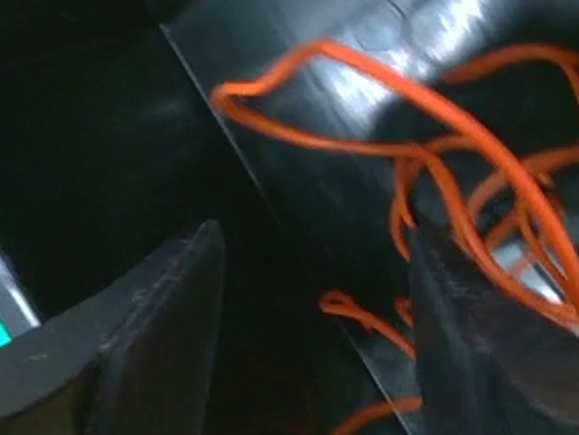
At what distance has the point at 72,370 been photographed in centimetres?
8.3

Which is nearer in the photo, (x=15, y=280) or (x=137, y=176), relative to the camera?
(x=15, y=280)

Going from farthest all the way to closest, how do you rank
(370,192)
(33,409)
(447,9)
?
(370,192) → (447,9) → (33,409)

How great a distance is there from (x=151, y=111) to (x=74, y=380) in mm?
115

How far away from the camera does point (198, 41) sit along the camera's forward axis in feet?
0.648

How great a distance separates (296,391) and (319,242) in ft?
0.126

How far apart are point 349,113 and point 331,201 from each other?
0.023 m

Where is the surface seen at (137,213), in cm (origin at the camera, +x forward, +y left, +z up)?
(16.9, 3.1, 0.1)

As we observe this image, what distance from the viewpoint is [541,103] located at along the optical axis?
0.167 metres

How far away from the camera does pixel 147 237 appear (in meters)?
0.169

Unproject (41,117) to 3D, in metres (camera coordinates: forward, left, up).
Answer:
(0.159, 0.048, 0.020)

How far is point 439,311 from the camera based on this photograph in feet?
0.326

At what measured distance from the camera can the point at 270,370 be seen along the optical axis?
0.180 m

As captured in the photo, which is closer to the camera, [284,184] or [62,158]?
[62,158]

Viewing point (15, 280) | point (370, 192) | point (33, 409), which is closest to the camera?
point (33, 409)

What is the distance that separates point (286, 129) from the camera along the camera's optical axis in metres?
0.194

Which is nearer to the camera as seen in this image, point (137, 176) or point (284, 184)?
point (137, 176)

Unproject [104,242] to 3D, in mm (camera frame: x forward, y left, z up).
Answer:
(159, 36, -5)

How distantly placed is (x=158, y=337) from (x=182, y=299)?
0.52 inches

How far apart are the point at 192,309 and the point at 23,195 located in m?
0.049

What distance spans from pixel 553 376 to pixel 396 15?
4.47 inches

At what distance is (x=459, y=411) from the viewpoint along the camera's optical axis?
3.07 inches

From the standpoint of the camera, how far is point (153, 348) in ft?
0.314
